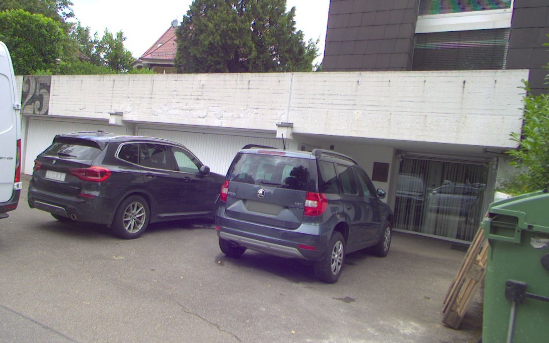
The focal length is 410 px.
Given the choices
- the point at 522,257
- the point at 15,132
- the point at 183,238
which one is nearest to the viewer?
the point at 522,257

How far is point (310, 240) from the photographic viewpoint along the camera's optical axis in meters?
5.01

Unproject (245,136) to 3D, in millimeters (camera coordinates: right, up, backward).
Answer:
(-773, 862, -10596)

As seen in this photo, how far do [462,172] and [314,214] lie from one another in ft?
22.5

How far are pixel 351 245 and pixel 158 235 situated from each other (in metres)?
3.32

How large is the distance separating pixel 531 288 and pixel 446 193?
338 inches

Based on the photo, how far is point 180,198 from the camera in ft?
24.4

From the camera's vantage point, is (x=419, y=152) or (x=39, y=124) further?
(x=39, y=124)

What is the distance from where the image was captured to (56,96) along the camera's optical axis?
42.4 ft

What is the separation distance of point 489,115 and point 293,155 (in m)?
4.03

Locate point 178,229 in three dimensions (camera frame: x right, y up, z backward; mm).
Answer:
(-1908, -1108, -7987)

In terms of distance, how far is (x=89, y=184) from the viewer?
19.1ft

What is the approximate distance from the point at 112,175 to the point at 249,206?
7.30 feet

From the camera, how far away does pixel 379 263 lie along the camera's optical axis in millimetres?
7057

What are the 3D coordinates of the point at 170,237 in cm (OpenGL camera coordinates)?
(-184, -112, -710)

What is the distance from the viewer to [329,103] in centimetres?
910

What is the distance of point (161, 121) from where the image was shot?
11049 mm

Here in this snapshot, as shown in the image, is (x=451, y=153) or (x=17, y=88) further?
(x=451, y=153)

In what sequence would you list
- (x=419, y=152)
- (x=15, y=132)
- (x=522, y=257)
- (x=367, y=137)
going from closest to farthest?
(x=522, y=257) → (x=15, y=132) → (x=367, y=137) → (x=419, y=152)

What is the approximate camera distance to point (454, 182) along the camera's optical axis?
10760 mm

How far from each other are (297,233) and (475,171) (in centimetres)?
925

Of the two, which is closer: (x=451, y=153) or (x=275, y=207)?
(x=275, y=207)

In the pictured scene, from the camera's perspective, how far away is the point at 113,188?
19.5 feet
